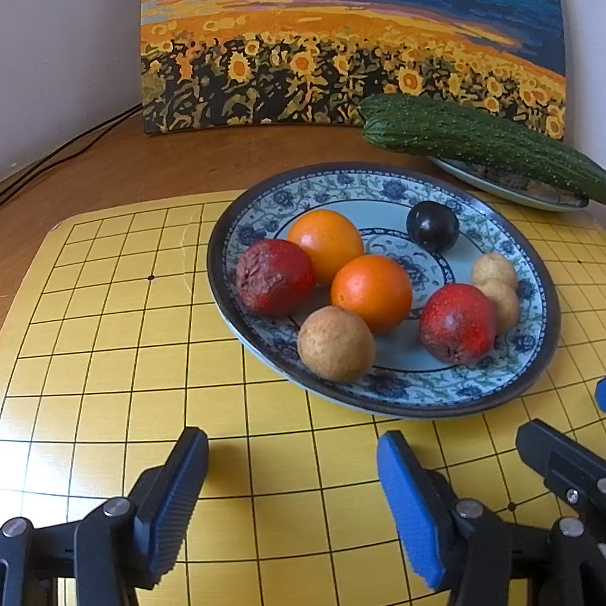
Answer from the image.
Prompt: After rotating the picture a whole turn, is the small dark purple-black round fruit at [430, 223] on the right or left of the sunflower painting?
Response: right

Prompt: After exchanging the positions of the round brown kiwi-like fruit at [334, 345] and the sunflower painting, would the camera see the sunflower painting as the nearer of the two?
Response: yes

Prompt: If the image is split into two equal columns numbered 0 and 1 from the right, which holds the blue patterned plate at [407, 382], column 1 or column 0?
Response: column 0

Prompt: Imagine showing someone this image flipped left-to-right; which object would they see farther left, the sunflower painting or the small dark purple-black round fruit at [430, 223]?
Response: the small dark purple-black round fruit

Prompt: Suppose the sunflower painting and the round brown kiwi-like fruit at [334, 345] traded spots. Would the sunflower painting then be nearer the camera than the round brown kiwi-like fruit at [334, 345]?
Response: yes

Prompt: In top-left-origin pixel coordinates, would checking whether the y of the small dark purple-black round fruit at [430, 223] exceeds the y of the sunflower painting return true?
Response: yes

